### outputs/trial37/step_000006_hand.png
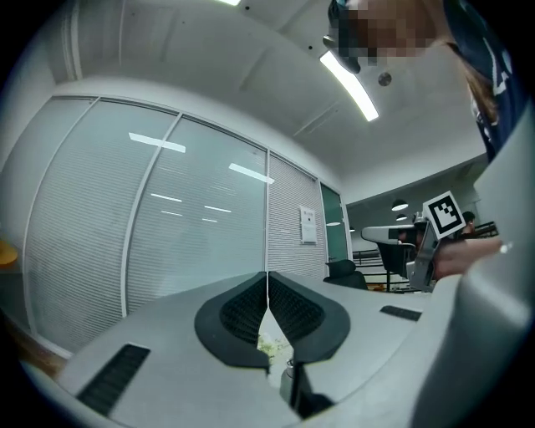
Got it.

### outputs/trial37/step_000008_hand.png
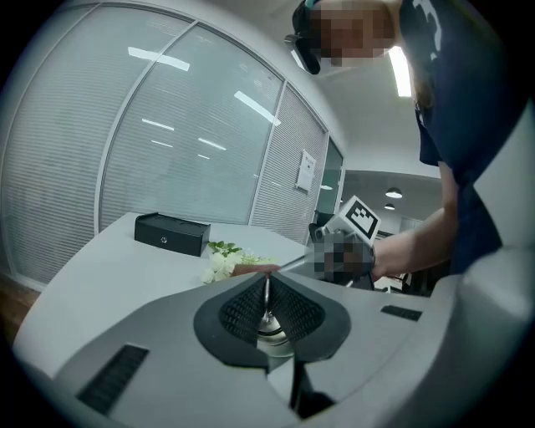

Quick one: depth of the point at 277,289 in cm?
9.1
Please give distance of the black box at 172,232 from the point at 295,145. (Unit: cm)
141.4
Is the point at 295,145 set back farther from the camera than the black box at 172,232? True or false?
true
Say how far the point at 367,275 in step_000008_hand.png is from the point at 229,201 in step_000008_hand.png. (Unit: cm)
93.9
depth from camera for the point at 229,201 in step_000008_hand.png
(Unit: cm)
95.6
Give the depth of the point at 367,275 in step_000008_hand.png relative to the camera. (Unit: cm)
14.4
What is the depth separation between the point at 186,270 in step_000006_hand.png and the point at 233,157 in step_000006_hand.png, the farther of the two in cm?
47.6
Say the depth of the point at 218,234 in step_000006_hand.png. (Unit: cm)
96.3
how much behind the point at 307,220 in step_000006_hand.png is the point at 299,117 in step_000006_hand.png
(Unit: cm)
42.1
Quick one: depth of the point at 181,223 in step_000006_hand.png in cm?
82.3
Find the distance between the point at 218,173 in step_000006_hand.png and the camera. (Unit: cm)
109.3
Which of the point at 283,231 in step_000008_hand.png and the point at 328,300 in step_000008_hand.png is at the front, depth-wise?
point at 328,300 in step_000008_hand.png
